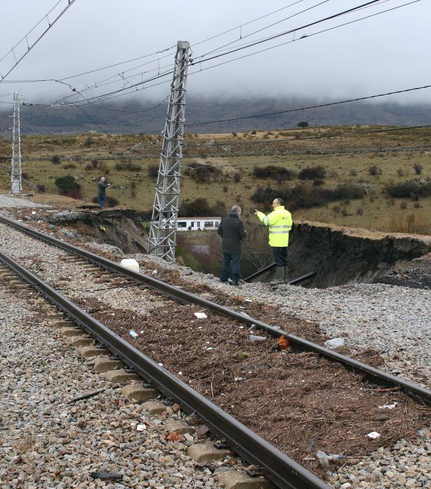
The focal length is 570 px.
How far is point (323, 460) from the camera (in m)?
4.727
